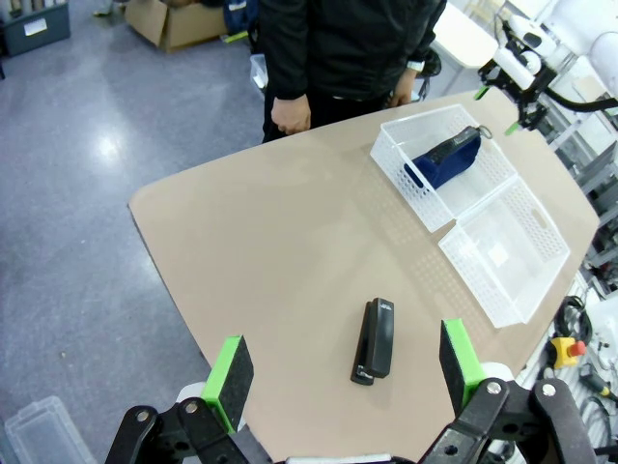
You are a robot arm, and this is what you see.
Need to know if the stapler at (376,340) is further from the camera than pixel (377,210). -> no
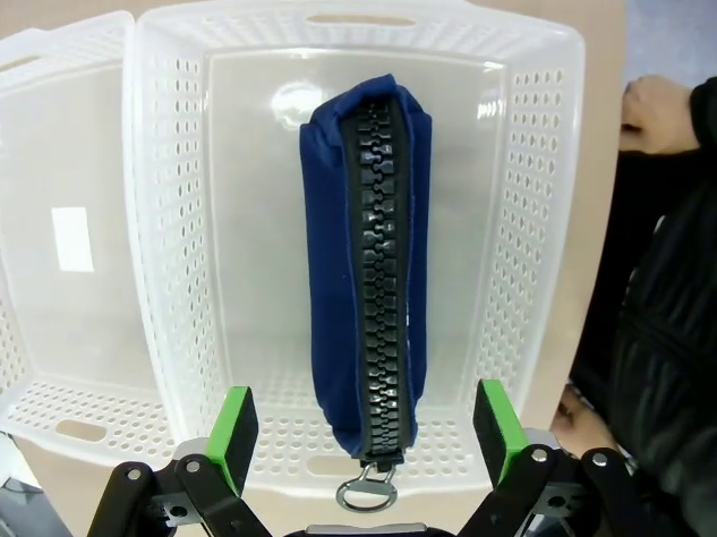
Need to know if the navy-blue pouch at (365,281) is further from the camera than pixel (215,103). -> no
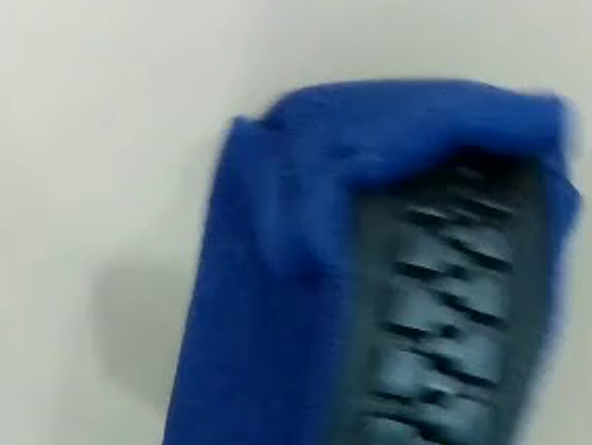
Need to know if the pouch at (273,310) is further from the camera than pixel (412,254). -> yes
